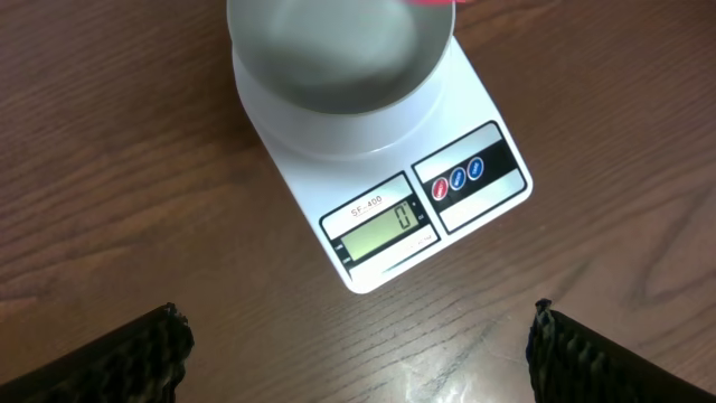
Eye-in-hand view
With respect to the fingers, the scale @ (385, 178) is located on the right.
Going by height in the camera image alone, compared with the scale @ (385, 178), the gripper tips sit lower.
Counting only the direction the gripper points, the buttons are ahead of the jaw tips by 16.4 centimeters.
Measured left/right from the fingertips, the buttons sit 6.9 centimeters to the right.
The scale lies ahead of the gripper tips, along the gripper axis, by 15.9 centimeters.
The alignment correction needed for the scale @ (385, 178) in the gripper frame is 1.7 centimeters to the right and 2.3 centimeters down.
